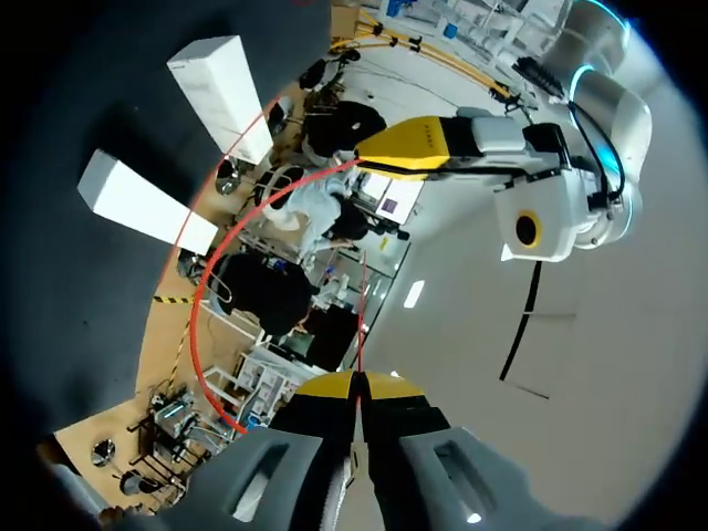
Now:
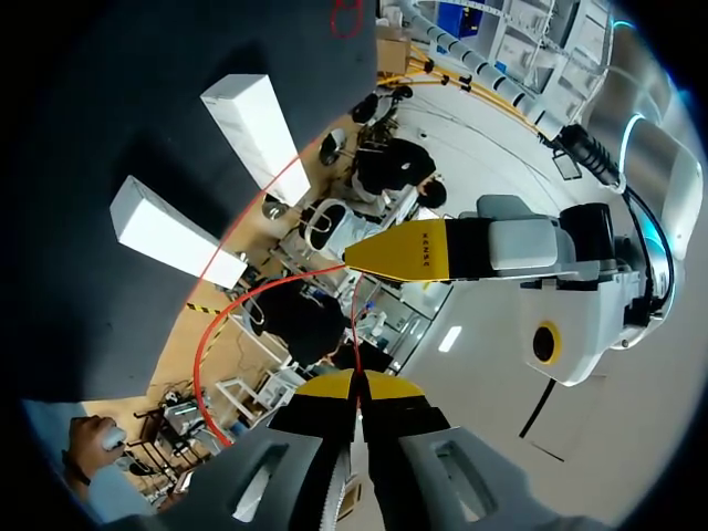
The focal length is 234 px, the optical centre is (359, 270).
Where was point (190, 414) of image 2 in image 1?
[179, 413]
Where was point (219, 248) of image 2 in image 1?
[191, 211]
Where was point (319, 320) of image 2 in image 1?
[285, 287]
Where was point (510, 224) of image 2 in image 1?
[488, 119]
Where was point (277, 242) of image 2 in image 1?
[232, 218]
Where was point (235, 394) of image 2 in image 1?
[215, 383]
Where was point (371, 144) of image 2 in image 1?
[319, 108]
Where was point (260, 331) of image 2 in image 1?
[230, 309]
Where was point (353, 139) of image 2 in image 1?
[300, 106]
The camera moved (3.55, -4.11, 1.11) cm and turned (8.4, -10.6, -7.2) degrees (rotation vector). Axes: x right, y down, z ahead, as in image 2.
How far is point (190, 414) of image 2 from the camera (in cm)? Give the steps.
In image 1: (179, 413)
Lens distortion: too large to triangulate
Depth: about 158.2 cm
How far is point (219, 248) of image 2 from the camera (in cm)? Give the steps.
In image 1: (191, 211)
Lens distortion: too large to triangulate
Depth: about 33.7 cm
